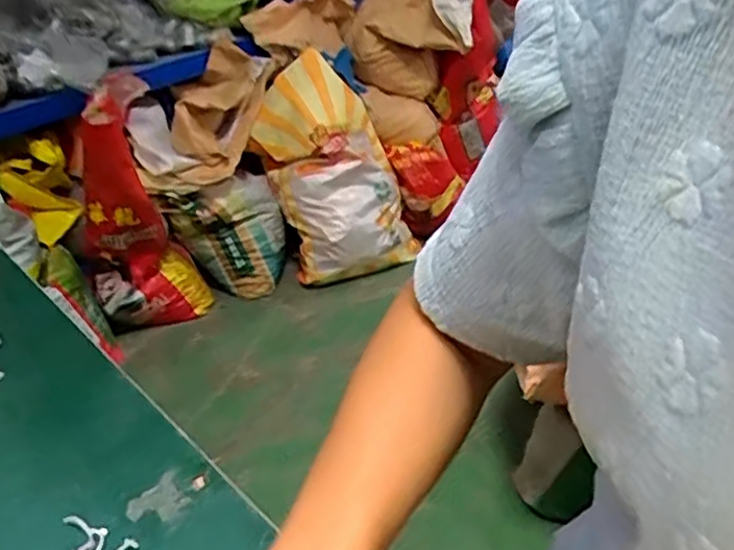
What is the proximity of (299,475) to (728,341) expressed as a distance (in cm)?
129.3

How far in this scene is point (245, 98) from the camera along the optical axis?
76.45 inches

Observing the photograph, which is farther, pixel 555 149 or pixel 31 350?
pixel 31 350

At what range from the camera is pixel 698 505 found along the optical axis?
7.89 inches

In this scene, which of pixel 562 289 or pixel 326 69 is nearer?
pixel 562 289

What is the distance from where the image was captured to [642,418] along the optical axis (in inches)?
8.69

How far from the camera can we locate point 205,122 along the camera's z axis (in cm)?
189.0

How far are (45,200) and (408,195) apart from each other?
0.958 m

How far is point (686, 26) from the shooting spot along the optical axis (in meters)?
0.216

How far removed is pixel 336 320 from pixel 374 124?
0.557 metres

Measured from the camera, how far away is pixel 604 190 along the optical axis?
0.235 m

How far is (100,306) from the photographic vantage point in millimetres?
1710

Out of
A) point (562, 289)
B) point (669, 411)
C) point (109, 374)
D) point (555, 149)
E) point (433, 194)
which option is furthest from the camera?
point (433, 194)

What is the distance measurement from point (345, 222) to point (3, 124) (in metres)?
0.867

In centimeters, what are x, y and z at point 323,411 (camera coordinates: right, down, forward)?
(-10.1, 32.1, 162.5)

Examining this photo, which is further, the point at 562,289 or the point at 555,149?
the point at 562,289

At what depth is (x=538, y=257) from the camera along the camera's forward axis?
1.015 feet

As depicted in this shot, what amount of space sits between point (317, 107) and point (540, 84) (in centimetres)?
163.9

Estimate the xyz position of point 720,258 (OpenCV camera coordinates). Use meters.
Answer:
(0.105, -0.005, 0.206)

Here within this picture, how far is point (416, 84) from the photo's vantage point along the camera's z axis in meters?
1.940

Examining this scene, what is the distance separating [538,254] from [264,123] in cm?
159.8

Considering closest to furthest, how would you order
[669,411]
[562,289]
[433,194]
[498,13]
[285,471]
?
1. [669,411]
2. [562,289]
3. [285,471]
4. [433,194]
5. [498,13]

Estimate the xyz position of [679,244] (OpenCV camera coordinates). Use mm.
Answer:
(98, -10, 217)
